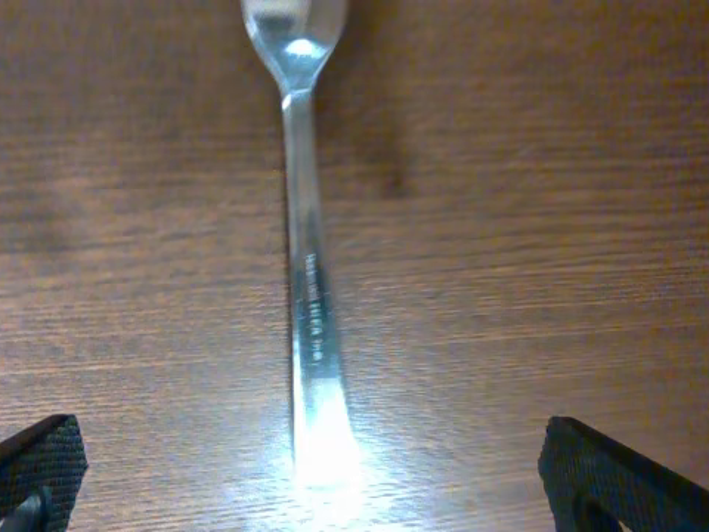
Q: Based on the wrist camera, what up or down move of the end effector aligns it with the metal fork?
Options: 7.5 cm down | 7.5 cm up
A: 7.5 cm up
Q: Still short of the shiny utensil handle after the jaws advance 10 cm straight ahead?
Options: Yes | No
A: No
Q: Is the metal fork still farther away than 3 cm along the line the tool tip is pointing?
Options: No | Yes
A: Yes
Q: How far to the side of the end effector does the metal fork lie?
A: 0.4 cm to the left
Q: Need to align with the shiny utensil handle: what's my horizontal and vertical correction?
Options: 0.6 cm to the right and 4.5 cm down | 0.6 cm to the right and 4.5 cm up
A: 0.6 cm to the right and 4.5 cm down
